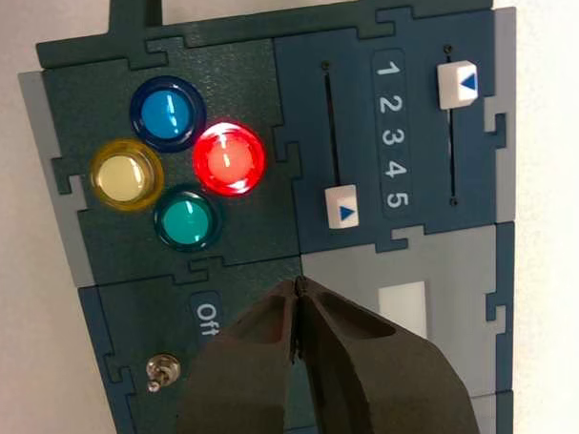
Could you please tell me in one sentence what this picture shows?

It shows a control panel made of interlocking pieces, with coloured round buttons, two sliders and a metal toggle switch, and a dark gripper in front of it.

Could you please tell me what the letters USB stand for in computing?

Universal Serial Bus

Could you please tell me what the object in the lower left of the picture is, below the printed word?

A metal toggle switch

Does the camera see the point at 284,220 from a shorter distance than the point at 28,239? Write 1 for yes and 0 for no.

1

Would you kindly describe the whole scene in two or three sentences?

A panel of dark green, navy and grey interlocking tiles lies on a pale surface. It has four round buttons in different colours, two white-handled sliders beside the numbers 1 to 5, and a metal toggle switch near the word "Off". Dark gripper fingers reach in from the bottom of the view.

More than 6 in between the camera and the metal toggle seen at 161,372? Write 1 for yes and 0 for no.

1

